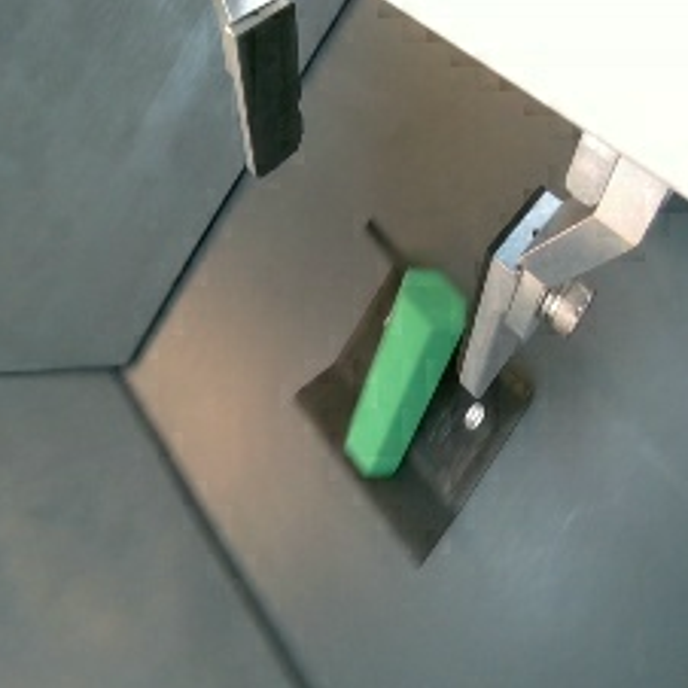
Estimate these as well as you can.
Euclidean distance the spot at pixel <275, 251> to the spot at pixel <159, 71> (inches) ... 6
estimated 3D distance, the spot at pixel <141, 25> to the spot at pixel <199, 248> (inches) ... 5
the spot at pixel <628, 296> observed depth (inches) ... 12
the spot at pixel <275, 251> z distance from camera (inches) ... 16
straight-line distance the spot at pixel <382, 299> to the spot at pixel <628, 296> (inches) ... 6
